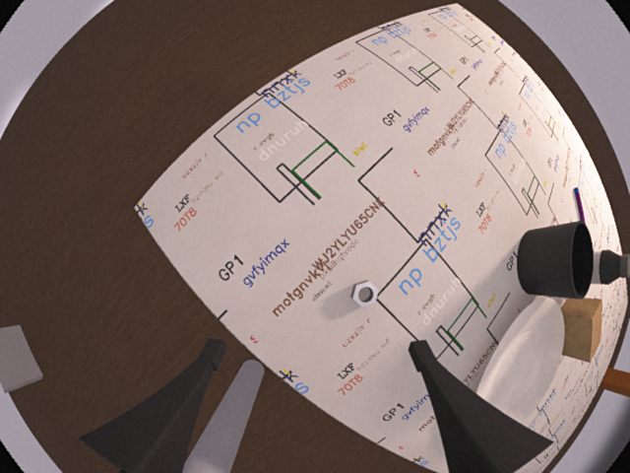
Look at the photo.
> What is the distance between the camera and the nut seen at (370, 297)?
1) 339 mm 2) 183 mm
2)
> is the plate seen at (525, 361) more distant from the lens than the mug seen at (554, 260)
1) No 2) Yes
2)
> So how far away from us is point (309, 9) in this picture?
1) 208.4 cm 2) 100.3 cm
2)
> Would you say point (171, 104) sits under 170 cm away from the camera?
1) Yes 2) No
1)
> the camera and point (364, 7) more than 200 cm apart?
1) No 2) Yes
1)
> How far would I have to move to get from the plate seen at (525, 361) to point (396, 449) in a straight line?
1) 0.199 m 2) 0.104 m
1)
